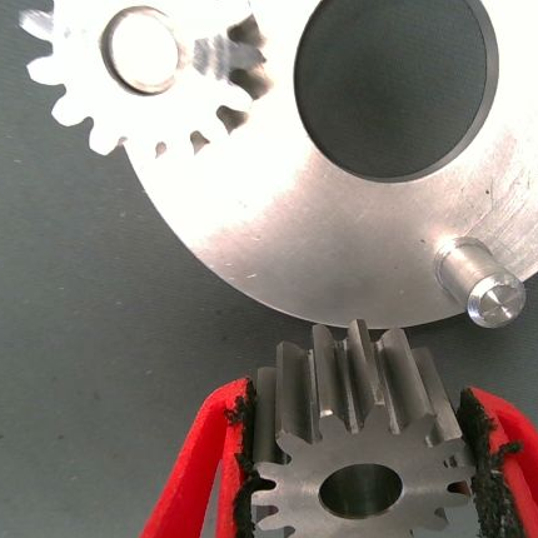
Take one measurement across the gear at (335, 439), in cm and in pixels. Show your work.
Actual size: about 3.5 cm
Edge pixels: (254, 439), (462, 439)
Apparent size = 462 - 254 = 208 px
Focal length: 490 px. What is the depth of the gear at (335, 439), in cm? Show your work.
Distance = focal length * actual size / apparent size = 490 * 3.5 / 208 = 8.2 cm
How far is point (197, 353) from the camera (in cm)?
15.3
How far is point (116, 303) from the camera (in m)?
0.143
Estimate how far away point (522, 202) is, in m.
0.134
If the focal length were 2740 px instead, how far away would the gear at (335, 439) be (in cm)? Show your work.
Distance = focal length * actual size / apparent size = 2740 * 3.5 / 208 = 46.1 cm
